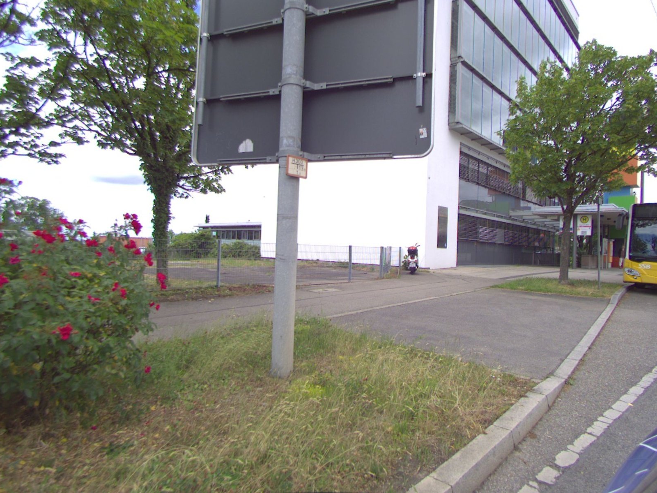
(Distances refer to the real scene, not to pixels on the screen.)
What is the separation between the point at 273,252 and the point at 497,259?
14.5 metres

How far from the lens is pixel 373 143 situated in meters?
4.06

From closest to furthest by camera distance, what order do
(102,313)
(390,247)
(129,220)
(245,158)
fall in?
1. (129,220)
2. (245,158)
3. (102,313)
4. (390,247)

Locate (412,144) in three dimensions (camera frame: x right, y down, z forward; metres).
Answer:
(0.81, -0.96, 3.96)

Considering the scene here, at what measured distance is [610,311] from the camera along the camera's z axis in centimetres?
912

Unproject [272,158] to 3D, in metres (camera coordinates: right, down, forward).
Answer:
(-0.60, -0.91, 4.35)

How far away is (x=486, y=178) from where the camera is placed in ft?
78.6

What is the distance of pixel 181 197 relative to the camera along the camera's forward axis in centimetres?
1139

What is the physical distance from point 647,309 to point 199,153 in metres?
10.8

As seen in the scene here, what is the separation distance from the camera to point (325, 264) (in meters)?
23.0

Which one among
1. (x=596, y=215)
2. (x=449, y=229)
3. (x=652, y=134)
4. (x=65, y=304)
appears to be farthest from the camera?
(x=596, y=215)

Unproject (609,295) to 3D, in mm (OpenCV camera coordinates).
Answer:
(7960, 1331, 11647)

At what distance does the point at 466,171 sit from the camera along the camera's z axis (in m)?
21.8

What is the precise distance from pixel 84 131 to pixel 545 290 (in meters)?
12.6

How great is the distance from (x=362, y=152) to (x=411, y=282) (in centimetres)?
966

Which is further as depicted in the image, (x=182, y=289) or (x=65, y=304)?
(x=182, y=289)

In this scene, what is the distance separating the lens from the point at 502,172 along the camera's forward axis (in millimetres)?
25679

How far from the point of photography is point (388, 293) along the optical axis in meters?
10.5

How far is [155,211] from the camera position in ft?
32.2

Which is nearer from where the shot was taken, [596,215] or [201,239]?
[201,239]

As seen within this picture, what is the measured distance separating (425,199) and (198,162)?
51.8 ft

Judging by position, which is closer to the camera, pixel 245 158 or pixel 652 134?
pixel 245 158

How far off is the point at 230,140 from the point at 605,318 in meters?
8.08
